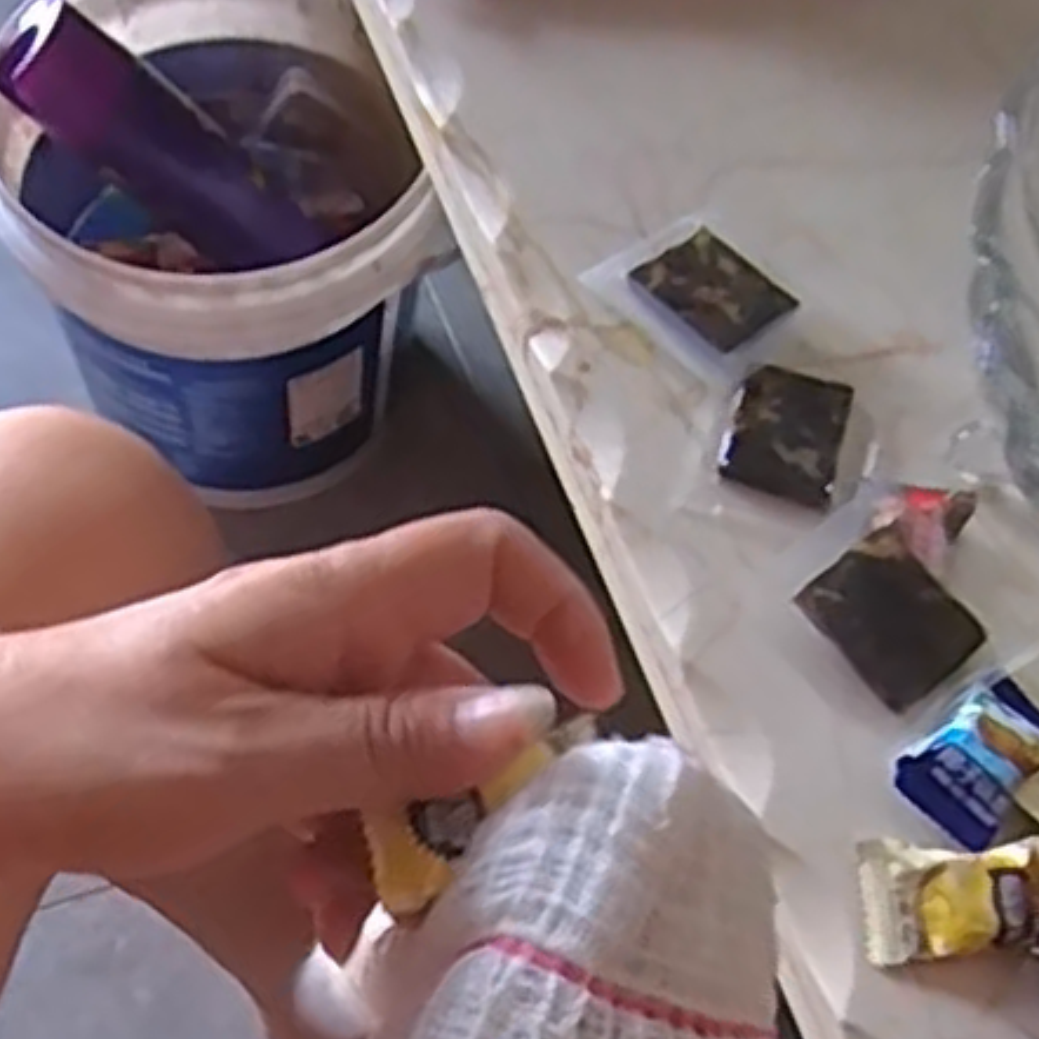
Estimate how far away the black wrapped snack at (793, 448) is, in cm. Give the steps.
Opposite edges: (804, 373), (770, 500)
Physical span: about 3.9 cm
Span in pixels = sqrt((804 - 770)^2 + (500 - 373)^2) = 131 px
Focal length: about 1350 px
Depth = focal length * physical span / span in pixels = 1350 * 3.9 / 131 = 40.2 cm
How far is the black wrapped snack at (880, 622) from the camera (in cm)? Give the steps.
Opposite edges: (843, 551), (955, 679)
Physical span: about 4.6 cm
Span in pixels = sqrt((955 - 843)^2 + (679 - 551)^2) = 170 px
Depth = focal length * physical span / span in pixels = 1350 * 4.6 / 170 = 36.5 cm
